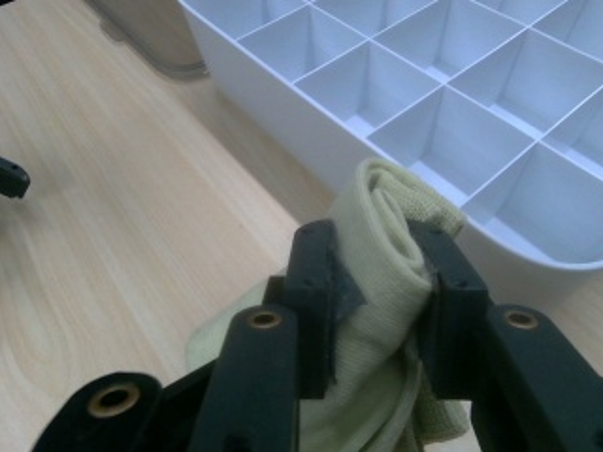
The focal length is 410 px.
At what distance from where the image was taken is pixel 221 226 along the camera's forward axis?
26.2cm

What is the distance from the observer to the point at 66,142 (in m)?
0.32

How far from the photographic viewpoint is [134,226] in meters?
0.27

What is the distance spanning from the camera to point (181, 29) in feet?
1.24

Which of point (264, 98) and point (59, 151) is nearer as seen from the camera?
point (264, 98)

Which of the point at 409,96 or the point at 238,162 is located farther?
the point at 238,162

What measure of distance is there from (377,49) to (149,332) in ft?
0.70

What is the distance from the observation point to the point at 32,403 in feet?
0.72

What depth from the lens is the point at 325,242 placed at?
3.53 inches

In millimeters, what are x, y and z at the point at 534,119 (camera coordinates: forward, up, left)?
(271, 74, -161)

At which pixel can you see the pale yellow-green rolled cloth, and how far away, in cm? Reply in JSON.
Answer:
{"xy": [383, 283], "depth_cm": 8.0}

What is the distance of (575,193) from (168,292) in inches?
8.80

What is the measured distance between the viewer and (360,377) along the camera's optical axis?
84mm

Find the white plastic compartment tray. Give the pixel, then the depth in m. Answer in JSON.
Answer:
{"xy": [326, 142], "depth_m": 0.209}

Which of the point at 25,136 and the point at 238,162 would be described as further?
the point at 25,136

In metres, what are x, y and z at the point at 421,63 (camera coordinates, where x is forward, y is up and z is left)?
(0.304, 0.123, -0.091)

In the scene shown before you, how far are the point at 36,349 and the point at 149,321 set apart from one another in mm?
62

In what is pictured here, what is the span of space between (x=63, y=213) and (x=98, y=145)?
2.37 inches

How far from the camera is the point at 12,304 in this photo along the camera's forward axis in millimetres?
250

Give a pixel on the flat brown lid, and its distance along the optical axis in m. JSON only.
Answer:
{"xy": [151, 31], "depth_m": 0.381}
